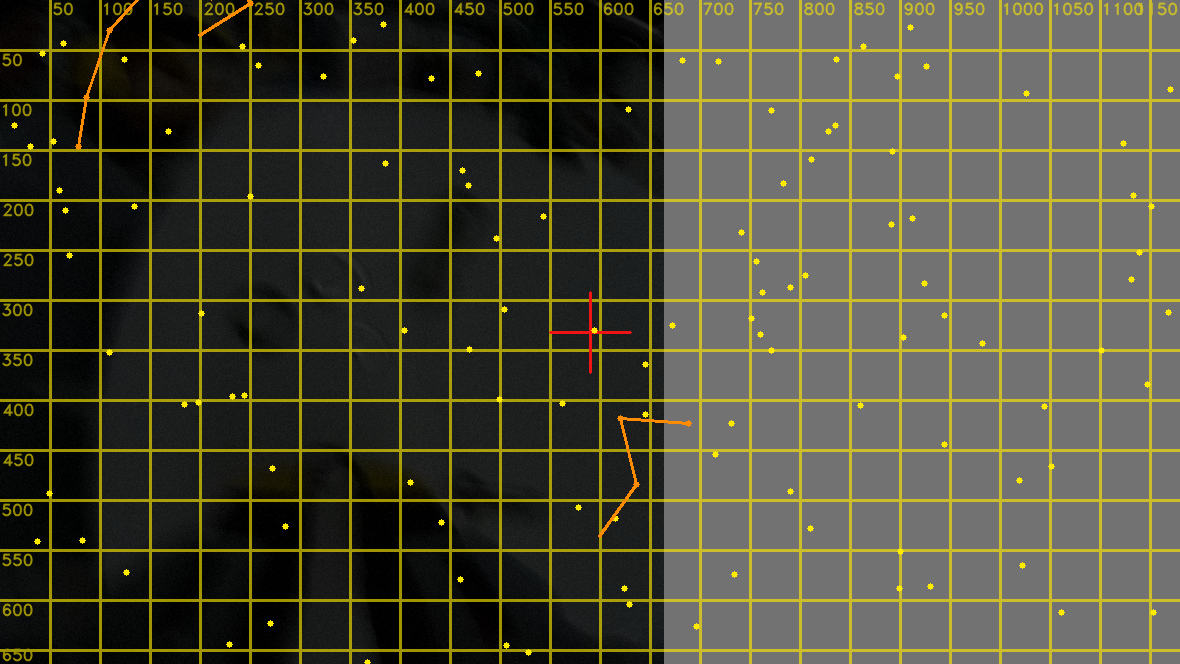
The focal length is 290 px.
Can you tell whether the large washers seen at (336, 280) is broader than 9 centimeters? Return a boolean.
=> False
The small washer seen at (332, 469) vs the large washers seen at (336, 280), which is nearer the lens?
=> The small washer.
